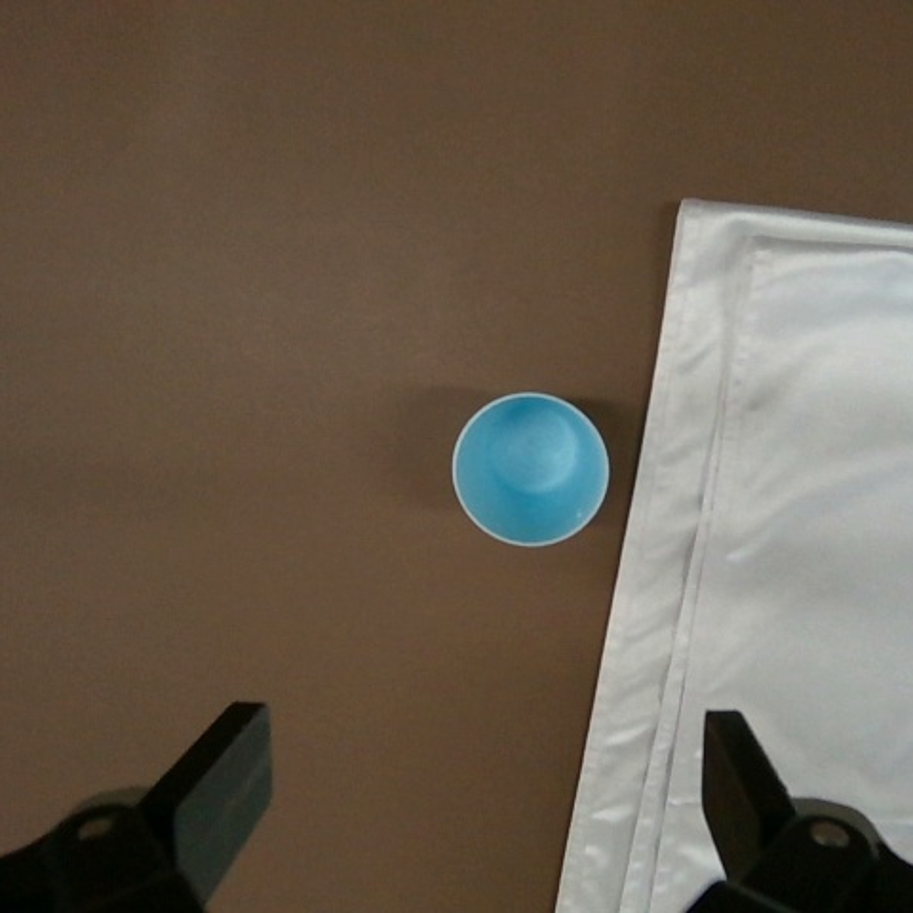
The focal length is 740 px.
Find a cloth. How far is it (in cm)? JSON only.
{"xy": [881, 546], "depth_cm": 44.5}
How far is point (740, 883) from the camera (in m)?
0.09
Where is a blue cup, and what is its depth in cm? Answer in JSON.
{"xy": [531, 461], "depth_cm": 44.1}
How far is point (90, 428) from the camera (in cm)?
44.7
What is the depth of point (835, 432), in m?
0.43
